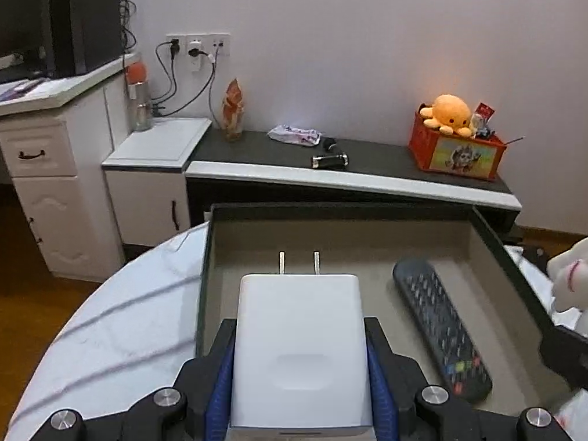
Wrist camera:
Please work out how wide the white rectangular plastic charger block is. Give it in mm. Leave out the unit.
39
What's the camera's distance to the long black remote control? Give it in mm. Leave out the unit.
247
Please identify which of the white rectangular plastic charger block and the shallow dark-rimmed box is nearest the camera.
white rectangular plastic charger block
